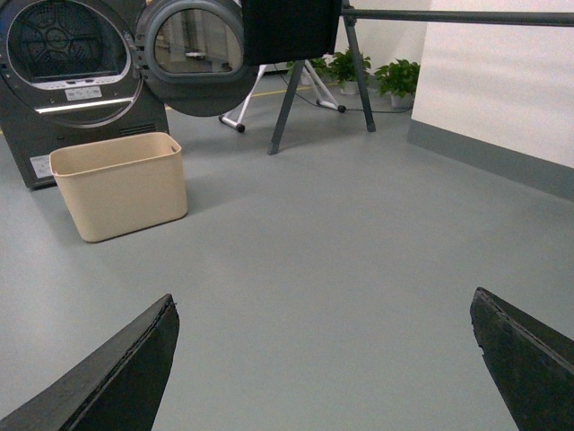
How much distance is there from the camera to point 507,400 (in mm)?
86

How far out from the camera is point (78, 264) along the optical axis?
1004 millimetres

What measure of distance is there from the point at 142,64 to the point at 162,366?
1432mm

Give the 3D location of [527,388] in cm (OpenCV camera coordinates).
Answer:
(5.4, 3.8, 7.9)

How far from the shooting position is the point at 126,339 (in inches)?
3.14

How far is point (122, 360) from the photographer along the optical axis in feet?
0.241

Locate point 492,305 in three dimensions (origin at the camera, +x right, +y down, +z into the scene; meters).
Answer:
(0.052, 0.022, 0.090)

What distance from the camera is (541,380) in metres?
0.075

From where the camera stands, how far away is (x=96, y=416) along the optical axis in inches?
2.55

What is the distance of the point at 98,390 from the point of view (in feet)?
0.216

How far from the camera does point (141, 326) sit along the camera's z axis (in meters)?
0.084

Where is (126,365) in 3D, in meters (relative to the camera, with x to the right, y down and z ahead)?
(-0.033, 0.030, 0.073)

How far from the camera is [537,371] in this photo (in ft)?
0.249
